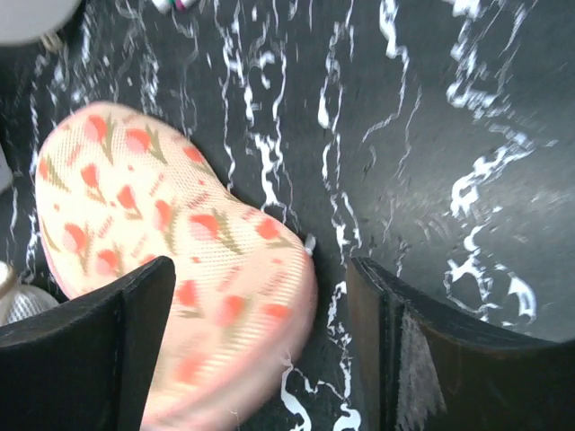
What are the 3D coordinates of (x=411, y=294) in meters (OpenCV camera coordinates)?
(0.032, 0.021, 0.101)

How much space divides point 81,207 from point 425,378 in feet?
1.13

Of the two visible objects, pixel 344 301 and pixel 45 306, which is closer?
pixel 344 301

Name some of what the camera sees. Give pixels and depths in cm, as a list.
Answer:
- bag (142, 206): 32.6 cm

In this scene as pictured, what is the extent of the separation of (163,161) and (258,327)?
0.17 meters

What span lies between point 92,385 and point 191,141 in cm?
31.1

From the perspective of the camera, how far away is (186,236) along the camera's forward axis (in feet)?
0.99

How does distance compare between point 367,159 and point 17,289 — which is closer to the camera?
point 367,159

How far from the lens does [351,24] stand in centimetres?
31.3

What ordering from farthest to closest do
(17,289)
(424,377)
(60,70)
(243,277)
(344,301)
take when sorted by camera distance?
(60,70)
(17,289)
(344,301)
(243,277)
(424,377)

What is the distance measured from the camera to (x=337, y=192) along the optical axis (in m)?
0.31

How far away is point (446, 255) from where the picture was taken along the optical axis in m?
0.27

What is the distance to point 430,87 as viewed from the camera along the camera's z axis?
0.28 m

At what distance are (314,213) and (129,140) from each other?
17.6 cm

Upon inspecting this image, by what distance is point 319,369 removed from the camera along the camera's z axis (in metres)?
0.30

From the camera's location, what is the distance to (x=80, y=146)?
350 millimetres

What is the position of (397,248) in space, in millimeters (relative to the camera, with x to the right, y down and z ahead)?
(80, 24, 283)

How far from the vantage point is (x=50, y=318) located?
8.3 centimetres
